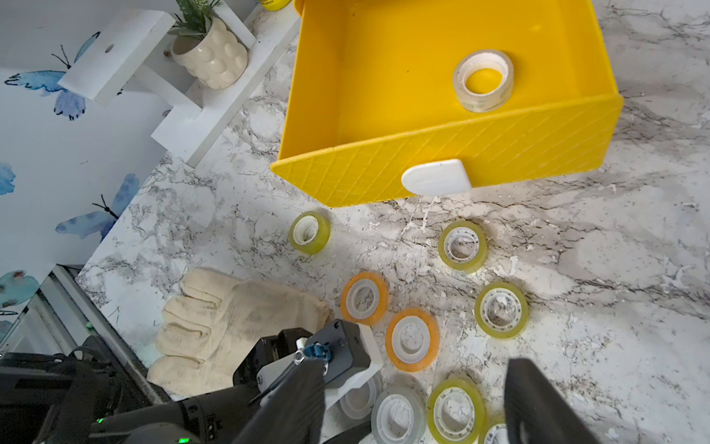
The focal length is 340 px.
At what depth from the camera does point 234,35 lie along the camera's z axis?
62.5 cm

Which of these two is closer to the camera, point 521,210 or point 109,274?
point 521,210

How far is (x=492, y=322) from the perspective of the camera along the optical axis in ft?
1.028

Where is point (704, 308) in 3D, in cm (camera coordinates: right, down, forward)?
(27.6, 6.5, 23.9)

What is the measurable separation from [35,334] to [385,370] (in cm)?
58.8

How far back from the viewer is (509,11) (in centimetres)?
21.5

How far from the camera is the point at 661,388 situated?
24.1cm

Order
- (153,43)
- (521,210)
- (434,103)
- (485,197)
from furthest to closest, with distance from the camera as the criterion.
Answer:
1. (153,43)
2. (485,197)
3. (521,210)
4. (434,103)

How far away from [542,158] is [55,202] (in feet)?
2.533

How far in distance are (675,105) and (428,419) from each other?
368mm

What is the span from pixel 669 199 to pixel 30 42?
0.852 metres

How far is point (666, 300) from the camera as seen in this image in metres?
0.253

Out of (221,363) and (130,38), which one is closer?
(221,363)

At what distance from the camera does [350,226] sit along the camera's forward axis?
1.402 feet

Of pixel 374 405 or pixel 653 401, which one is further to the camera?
pixel 374 405

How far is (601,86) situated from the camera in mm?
142

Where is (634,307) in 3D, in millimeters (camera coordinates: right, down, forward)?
(235, 67, 262)

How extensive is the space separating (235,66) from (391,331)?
508mm

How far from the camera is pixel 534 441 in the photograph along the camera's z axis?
75mm

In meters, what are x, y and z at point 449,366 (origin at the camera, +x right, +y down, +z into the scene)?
(0.091, 0.124, 0.322)

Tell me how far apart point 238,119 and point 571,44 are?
21.46 inches

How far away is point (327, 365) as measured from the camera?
0.229 m

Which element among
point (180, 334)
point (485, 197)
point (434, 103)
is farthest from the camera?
point (180, 334)
